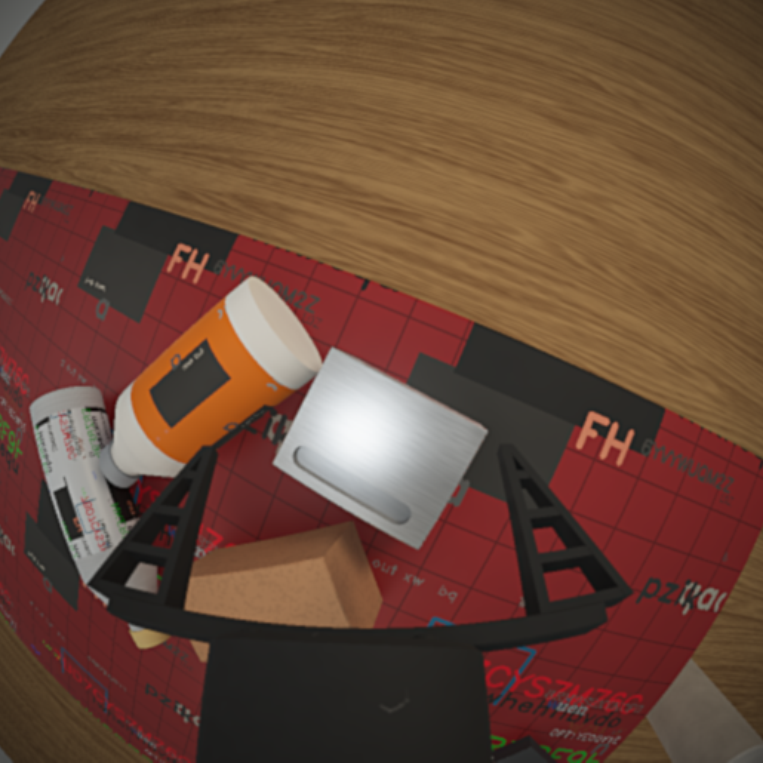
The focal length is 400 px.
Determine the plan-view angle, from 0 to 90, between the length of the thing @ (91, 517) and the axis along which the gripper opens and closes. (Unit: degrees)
67
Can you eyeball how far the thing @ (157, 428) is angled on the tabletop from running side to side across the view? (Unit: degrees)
35
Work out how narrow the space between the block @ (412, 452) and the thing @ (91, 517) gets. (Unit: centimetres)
13
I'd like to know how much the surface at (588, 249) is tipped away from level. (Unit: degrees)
0
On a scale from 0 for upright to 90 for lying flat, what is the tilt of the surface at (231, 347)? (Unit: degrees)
81
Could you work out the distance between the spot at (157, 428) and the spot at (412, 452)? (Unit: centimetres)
13
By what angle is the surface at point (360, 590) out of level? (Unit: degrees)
90
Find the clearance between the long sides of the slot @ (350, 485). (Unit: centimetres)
1
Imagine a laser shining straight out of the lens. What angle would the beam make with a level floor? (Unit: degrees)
80
